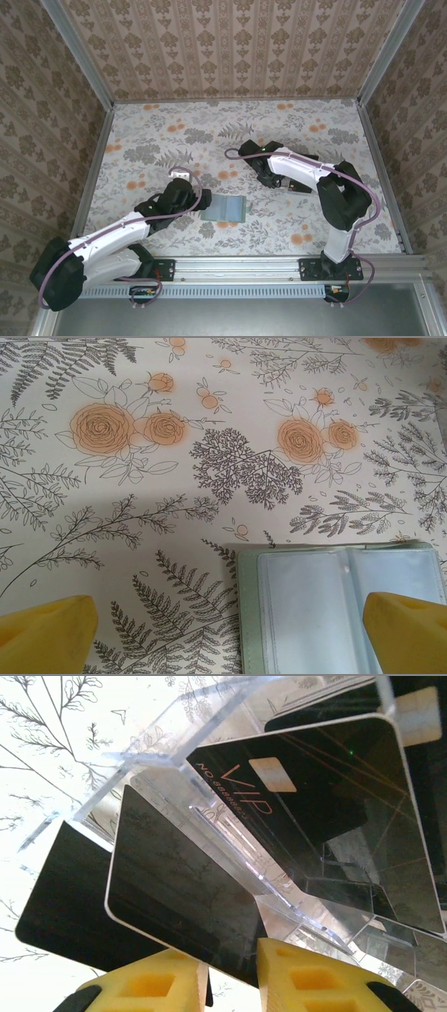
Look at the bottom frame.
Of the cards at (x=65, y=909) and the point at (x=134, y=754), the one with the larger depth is the point at (x=134, y=754).
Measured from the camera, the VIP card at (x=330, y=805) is 6.4 cm away.
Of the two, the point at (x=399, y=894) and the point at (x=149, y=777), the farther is the point at (x=149, y=777).
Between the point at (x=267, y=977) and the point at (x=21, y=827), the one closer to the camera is the point at (x=267, y=977).
